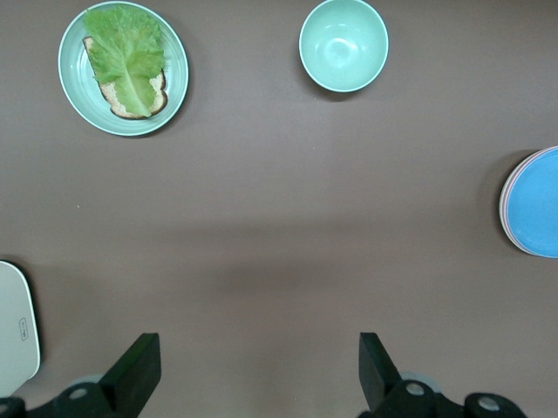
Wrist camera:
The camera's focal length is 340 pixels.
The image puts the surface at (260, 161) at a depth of 581 millimetres.
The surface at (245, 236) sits 602 millimetres from the camera.
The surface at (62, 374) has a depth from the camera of 638 millimetres.
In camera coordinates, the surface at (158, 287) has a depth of 614 millimetres.
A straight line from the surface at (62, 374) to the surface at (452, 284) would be 759 millimetres long.
